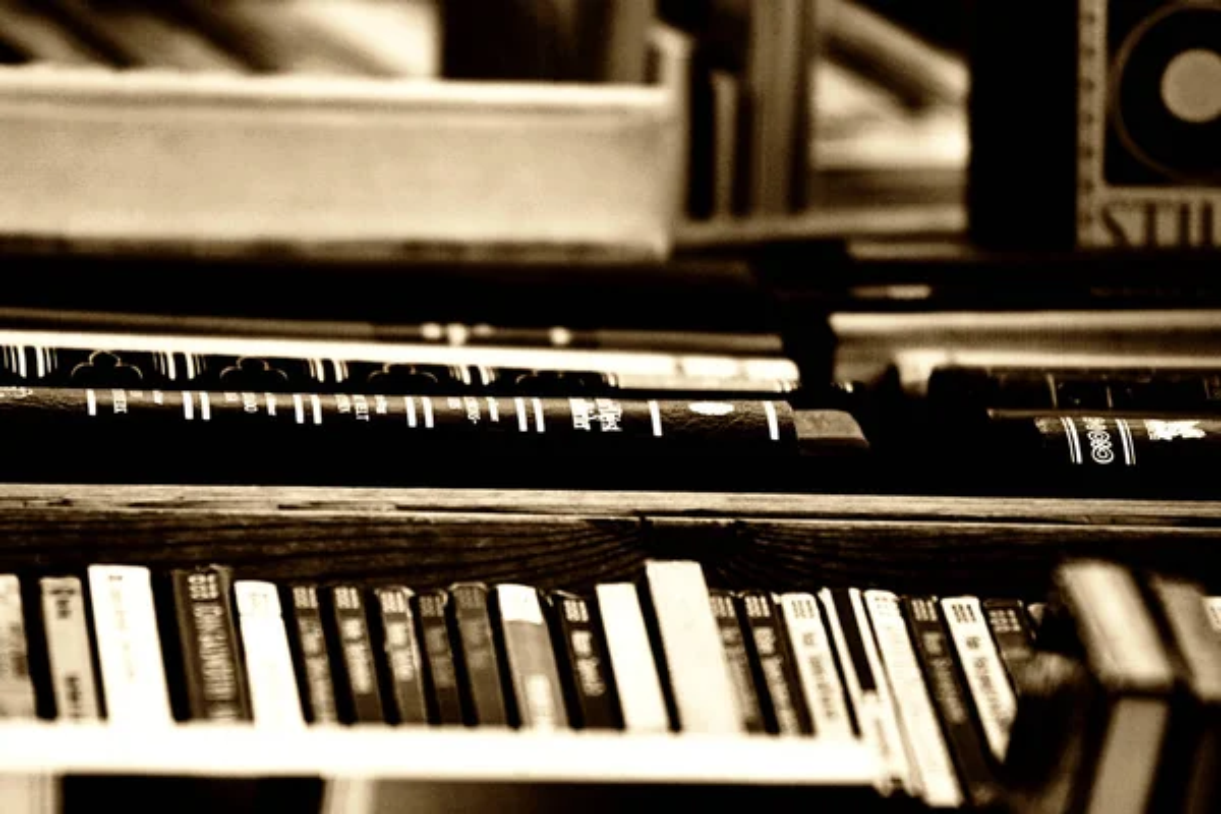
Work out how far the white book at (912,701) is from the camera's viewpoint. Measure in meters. Maybe 1.71 m.
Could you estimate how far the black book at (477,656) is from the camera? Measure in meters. 1.67 m, roughly.
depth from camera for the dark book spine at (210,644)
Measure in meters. Around 1.65 m.
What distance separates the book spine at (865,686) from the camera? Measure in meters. I'd say 1.71 m.
